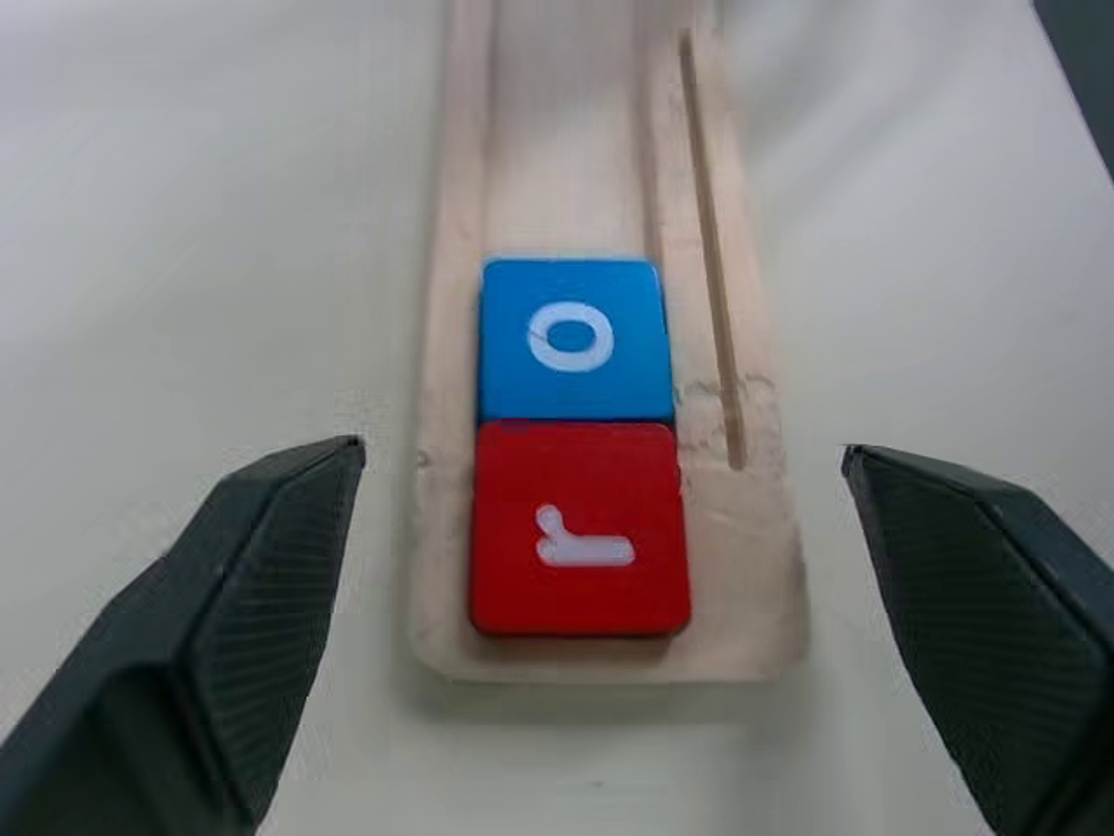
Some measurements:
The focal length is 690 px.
To get to the red block at pixel (578, 521), does the blue block at pixel (575, 340) need to travel up or down in the frame?

Down.

what's the camera-frame offset from the wooden tray at pixel (589, 134) to the red block at pixel (578, 521) (left/right, up/down, forward/back)?

Left: 0.003 metres, down: 0.071 metres and back: 0.037 metres.

Does the blue block at pixel (575, 340) span less than 0.01 metres in width?

No.

Is the red block at pixel (578, 521) narrow enough for the robot's fingers, which open to 0.019 metres?

No.

